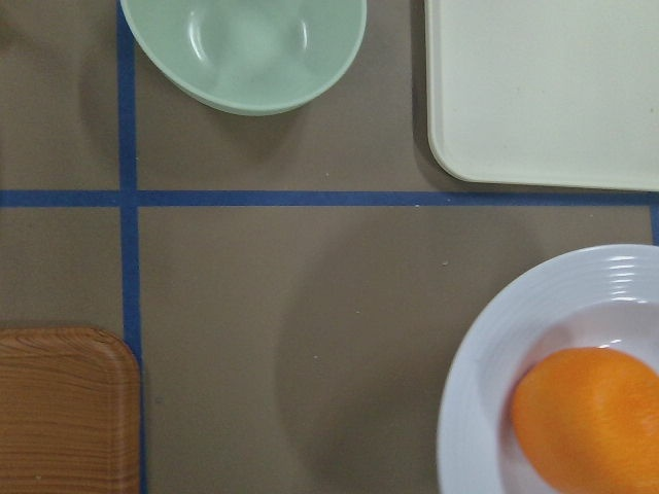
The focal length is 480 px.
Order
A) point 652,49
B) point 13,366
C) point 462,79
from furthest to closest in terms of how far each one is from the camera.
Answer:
1. point 652,49
2. point 462,79
3. point 13,366

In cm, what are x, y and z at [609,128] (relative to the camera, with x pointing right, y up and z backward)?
(22.3, 9.6, -38.0)

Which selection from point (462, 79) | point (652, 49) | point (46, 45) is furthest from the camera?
point (652, 49)

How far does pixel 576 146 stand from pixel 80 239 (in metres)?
0.36

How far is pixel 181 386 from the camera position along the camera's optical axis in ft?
0.96

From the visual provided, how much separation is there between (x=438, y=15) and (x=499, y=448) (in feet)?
0.95

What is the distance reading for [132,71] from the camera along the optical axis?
0.30 metres

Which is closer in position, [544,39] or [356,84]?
[356,84]

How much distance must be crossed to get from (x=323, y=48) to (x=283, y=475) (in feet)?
0.87

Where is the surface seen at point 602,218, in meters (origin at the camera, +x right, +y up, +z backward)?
(0.216, 0.024, -0.377)

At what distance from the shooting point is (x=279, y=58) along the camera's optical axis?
300 mm

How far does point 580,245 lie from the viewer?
0.37 metres

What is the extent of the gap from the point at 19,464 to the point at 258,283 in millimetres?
164

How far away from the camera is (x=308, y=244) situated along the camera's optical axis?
318mm

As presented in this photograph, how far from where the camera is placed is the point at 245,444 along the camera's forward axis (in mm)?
300

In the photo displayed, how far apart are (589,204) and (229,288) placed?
28.3 centimetres

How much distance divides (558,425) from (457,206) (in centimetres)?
16.1

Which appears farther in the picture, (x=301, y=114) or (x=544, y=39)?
(x=544, y=39)

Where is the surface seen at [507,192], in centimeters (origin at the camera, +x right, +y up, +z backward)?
(13.2, 4.2, -35.6)

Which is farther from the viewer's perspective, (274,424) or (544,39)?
(544,39)

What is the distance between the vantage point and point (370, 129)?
332 millimetres

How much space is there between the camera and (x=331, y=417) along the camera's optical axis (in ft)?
1.03

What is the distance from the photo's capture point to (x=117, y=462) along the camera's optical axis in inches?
10.67
